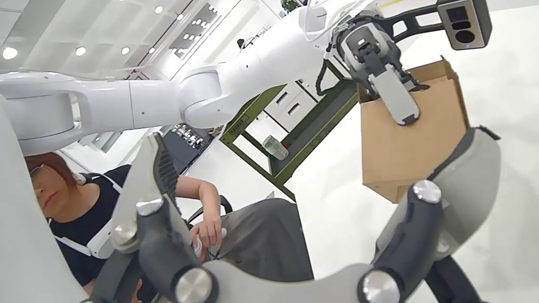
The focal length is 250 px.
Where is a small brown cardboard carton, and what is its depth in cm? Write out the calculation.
Pixel: (398, 155)
Opposite edges: (362, 149), (466, 114)
Size in the image = sqrt((466 - 362)^2 + (149 - 114)^2) = 110 px
Real size: about 8.8 cm
Distance = focal length * real size / size in the image = 250 * 8.8 / 110 = 20.0 cm
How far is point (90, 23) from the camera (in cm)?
443.0
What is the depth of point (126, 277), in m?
0.070
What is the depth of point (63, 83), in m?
0.372
